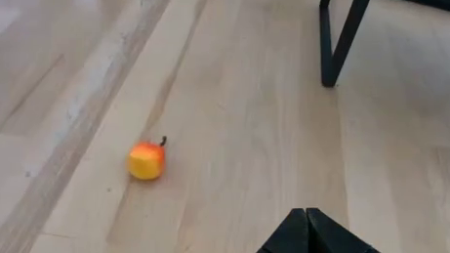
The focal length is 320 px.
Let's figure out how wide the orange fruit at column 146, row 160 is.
It measures about 0.029 m.
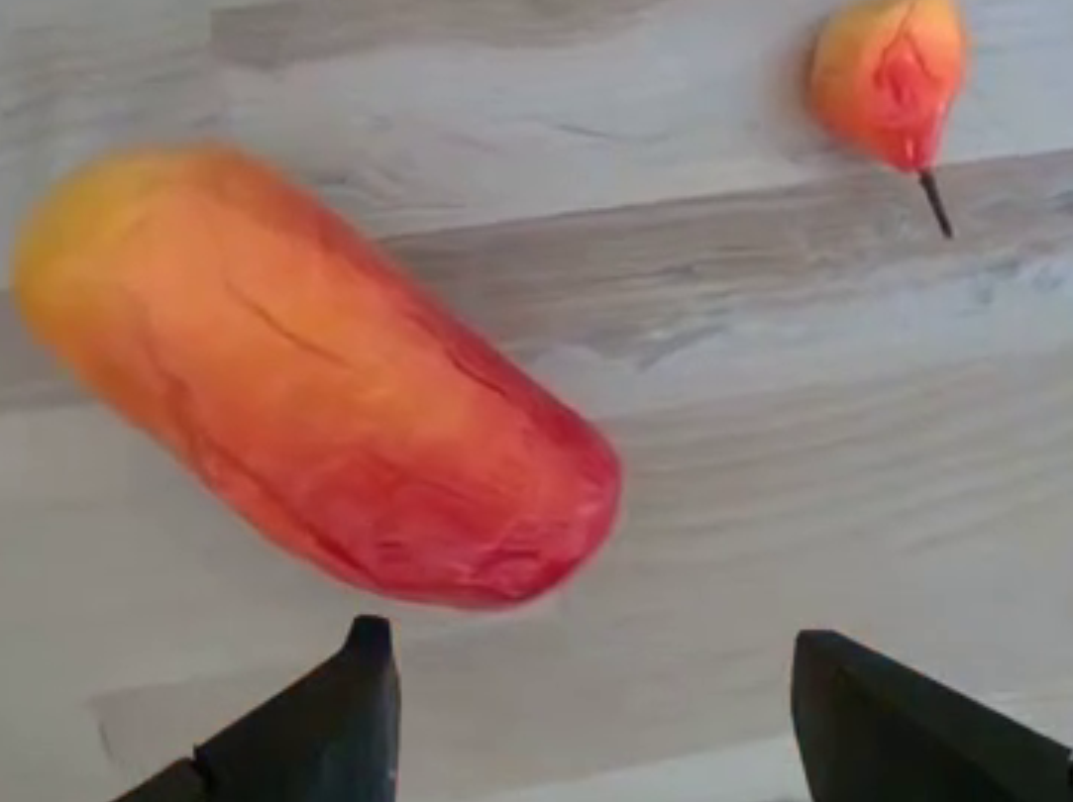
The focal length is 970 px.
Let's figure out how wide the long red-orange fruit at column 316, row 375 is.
It measures about 0.048 m.
